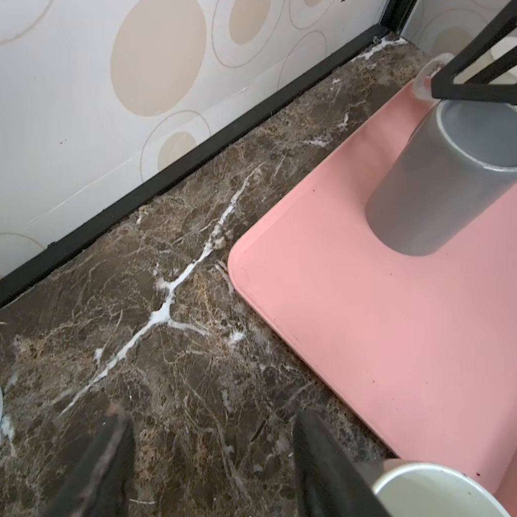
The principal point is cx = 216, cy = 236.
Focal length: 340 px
<question>Express the white cup's location in a fingertip-centered frame whose axes match the camera (x right, y down, z forward). Units: inches.</question>
<answer>(4.8, 3.3, 3.4)</answer>
<question>How would the fingertips need to move, in inches along the camera axes x right, y down, z forward, to reach the grey mug? Give x, y, z.</question>
<answer>(6.5, -3.9, 6.3)</answer>
